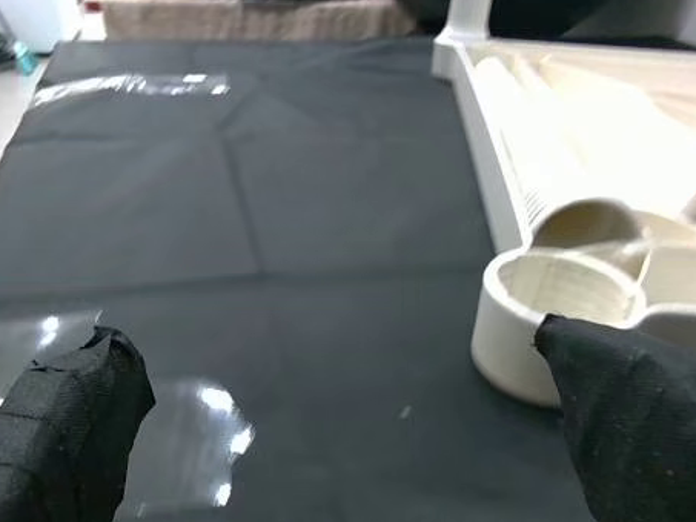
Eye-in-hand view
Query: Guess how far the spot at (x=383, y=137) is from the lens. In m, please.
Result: Approximately 0.470 metres.
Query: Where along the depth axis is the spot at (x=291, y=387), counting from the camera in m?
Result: Its depth is about 0.219 metres.
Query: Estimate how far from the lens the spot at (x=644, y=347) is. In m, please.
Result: It's 0.084 metres away.
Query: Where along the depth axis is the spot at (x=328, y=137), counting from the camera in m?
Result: Estimated at 0.460 metres.
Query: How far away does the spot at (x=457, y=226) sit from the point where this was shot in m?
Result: About 0.349 metres.
